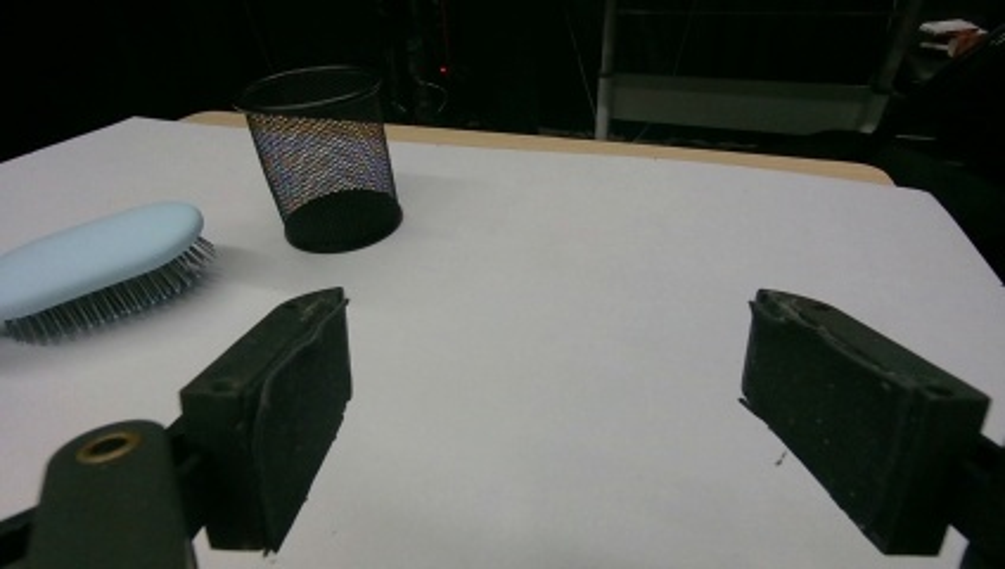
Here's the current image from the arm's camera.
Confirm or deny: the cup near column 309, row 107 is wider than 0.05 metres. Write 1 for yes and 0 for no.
1

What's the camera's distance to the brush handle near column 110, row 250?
It's about 0.291 metres away.

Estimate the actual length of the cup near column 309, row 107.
It's 0.126 metres long.

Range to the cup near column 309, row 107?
About 0.283 metres from the camera.

